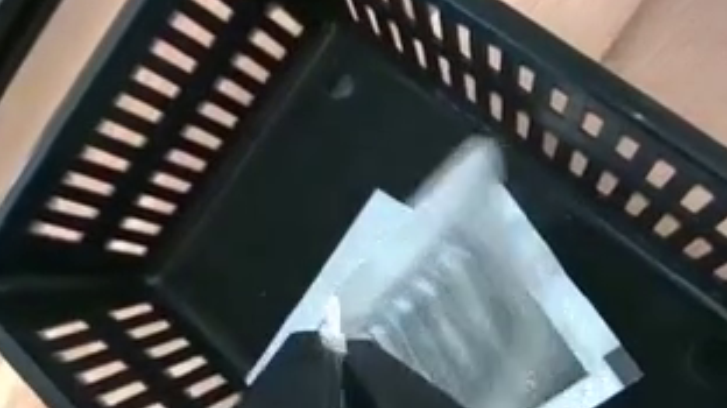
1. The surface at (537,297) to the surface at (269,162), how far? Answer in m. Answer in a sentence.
The distance separating the surface at (537,297) and the surface at (269,162) is roughly 0.072 m.
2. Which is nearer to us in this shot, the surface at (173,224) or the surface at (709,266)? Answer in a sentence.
Of the surface at (173,224) and the surface at (709,266), the lower depth value goes to the surface at (709,266).
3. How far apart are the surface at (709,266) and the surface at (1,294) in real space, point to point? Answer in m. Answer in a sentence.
The real-world distance between the surface at (709,266) and the surface at (1,294) is approximately 0.145 m.
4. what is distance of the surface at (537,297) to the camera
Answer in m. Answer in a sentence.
Relative to the camera, the surface at (537,297) sits at a depth of 0.168 m.
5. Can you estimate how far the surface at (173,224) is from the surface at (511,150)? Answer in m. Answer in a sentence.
The vector from the surface at (511,150) to the surface at (173,224) has a length of 0.085 m.
